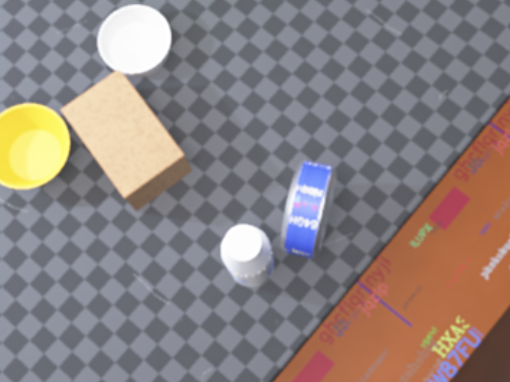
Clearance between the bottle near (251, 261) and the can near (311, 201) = 0.9cm
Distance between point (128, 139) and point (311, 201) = 18.7cm
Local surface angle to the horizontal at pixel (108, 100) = 0°
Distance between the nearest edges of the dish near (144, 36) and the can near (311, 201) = 18.1cm
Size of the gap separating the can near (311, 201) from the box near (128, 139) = 10.6cm
